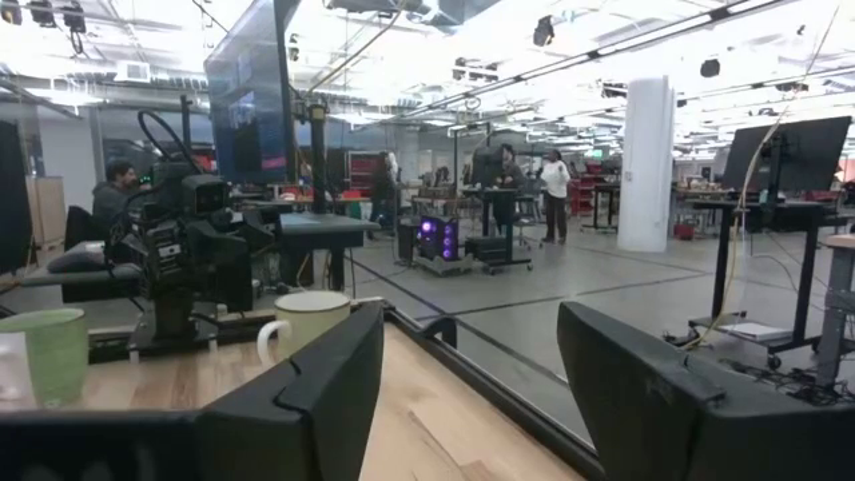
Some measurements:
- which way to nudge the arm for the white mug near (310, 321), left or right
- Left, that's it.
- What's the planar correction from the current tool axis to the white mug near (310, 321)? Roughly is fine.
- It's 15cm left and 21cm down.
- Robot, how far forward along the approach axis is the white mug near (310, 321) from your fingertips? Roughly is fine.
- The white mug near (310, 321): 35cm.
